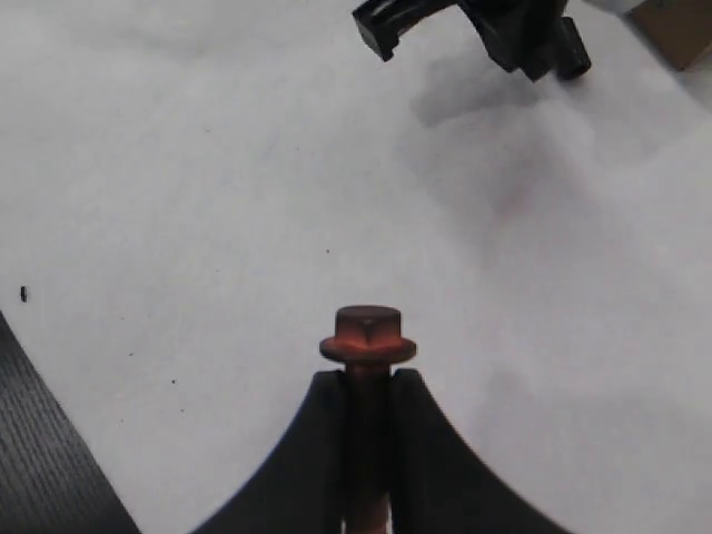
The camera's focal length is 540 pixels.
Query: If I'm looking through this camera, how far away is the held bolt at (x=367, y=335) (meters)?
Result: 0.106m
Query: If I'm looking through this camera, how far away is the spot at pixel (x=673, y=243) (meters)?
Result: 0.313m
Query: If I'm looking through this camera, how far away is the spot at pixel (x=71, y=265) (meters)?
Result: 0.282m
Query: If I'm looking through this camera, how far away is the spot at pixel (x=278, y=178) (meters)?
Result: 0.306m
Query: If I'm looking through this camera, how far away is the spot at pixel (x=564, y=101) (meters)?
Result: 0.335m
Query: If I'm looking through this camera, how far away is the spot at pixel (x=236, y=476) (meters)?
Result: 0.259m
